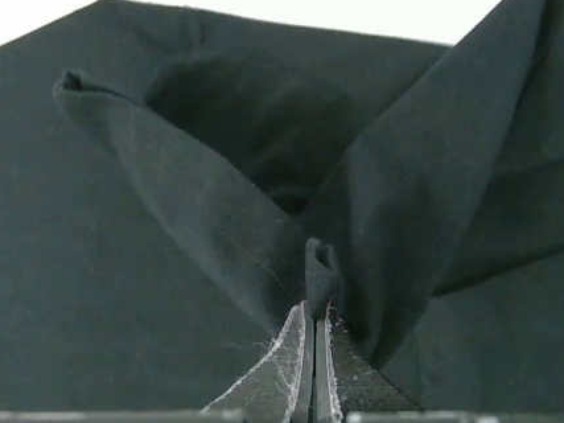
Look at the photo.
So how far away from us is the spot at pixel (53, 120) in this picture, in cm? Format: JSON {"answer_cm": 32.3}
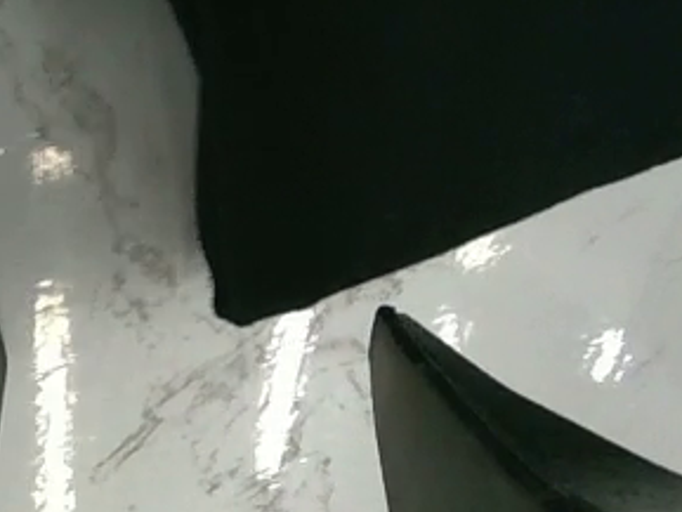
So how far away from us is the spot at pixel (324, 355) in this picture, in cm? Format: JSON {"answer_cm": 19.2}
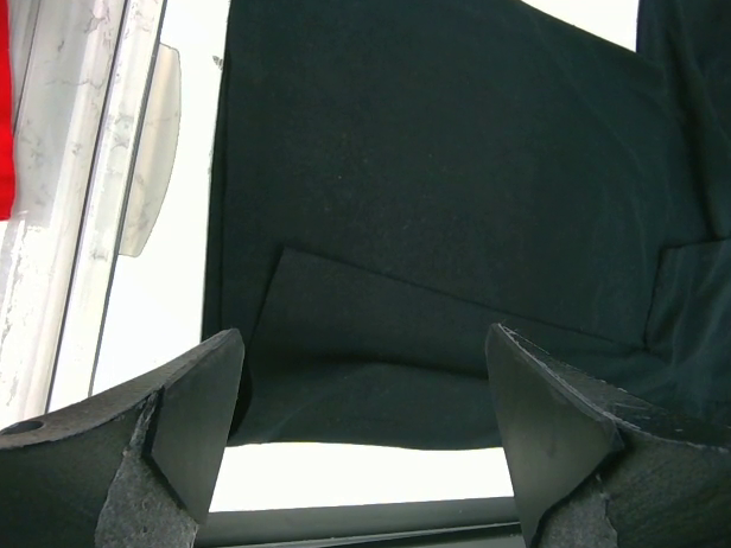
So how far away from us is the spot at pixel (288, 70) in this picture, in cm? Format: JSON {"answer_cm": 31.0}
